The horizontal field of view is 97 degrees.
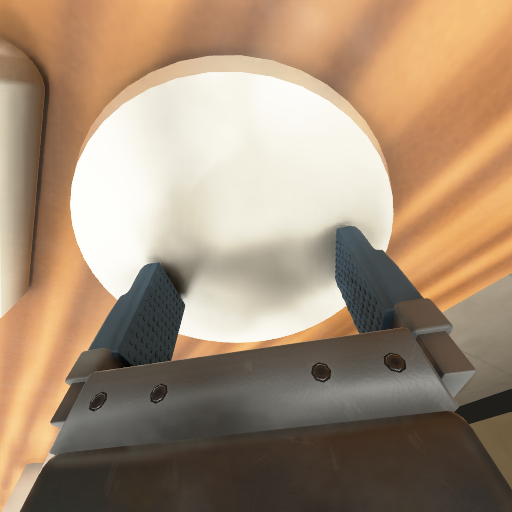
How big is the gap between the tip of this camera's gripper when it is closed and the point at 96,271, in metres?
0.090

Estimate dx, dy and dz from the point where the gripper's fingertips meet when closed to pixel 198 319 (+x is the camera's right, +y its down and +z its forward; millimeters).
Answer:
(-39, 37, 32)

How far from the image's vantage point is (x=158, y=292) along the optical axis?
11.6cm

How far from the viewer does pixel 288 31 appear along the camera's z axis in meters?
0.090

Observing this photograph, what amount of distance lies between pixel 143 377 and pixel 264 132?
9.5 cm

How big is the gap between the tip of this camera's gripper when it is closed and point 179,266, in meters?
0.042

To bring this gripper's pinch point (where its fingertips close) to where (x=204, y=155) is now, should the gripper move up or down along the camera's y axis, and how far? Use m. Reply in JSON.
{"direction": "up", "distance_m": 0.051}

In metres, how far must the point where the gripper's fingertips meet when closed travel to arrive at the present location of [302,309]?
0.054

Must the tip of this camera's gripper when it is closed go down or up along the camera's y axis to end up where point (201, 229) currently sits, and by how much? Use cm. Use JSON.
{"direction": "up", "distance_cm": 2.2}

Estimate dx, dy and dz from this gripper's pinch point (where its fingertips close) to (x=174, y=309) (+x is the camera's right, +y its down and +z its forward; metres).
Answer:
(-0.044, 0.022, -0.001)

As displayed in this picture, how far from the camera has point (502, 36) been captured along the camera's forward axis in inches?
3.69

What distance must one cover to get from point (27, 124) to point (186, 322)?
13.2 centimetres

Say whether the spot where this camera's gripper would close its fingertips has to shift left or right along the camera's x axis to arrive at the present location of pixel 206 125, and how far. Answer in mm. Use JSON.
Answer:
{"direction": "left", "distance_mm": 17}

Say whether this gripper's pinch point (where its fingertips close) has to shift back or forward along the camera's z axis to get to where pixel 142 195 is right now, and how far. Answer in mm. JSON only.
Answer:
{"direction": "back", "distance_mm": 27}

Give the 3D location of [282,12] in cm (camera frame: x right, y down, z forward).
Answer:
(1.0, -9.3, 8.7)

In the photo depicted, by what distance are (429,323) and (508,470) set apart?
4.694 m

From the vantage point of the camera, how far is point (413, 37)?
0.304ft

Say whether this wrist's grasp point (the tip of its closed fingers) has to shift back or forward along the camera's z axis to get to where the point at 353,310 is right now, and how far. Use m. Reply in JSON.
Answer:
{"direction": "back", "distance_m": 0.021}

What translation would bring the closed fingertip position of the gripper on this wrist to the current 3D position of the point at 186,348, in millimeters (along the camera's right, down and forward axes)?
(-68, 85, 99)

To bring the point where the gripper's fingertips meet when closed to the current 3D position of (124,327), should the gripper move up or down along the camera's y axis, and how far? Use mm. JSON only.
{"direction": "down", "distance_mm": 20}
